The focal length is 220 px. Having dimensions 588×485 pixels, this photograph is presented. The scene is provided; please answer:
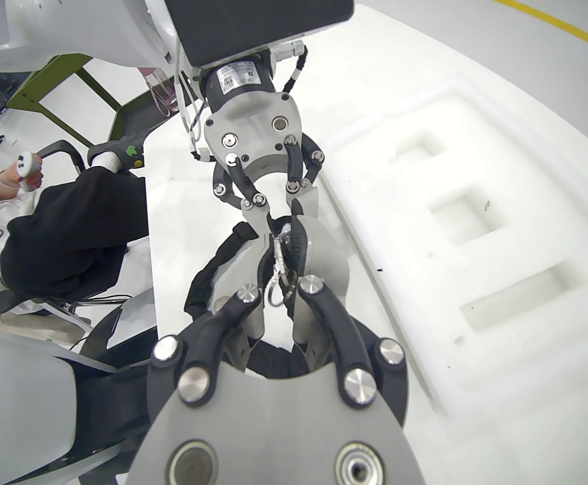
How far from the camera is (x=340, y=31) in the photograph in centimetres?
42.4

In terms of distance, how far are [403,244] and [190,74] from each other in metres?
0.237

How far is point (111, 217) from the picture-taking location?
0.515 meters

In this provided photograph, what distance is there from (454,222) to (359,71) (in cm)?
30.9

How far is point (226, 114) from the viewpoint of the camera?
0.158m

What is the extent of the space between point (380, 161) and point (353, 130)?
0.060 m

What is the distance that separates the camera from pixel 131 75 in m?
2.236

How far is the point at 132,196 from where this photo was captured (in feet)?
1.883

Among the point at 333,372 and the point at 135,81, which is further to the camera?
the point at 135,81

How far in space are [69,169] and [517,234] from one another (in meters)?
2.583

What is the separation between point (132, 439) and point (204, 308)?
0.557m

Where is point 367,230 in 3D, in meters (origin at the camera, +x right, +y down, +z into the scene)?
(0.085, -0.007, 0.220)

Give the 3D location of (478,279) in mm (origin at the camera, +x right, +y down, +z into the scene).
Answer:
(168, 36, 176)

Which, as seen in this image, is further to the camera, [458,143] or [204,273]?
[204,273]

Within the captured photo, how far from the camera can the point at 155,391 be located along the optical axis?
0.200 feet

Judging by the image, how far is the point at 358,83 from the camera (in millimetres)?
349

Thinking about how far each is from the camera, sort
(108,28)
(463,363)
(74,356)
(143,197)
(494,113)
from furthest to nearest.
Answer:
1. (143,197)
2. (74,356)
3. (494,113)
4. (108,28)
5. (463,363)

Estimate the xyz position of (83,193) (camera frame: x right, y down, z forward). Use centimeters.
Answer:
(-46.2, -10.3, 49.5)

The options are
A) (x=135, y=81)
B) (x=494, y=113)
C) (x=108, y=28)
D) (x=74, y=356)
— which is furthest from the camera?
(x=135, y=81)

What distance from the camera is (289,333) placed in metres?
0.249

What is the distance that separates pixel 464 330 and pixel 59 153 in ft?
9.841

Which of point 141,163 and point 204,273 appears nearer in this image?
point 204,273

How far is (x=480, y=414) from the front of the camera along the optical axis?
16.6 centimetres
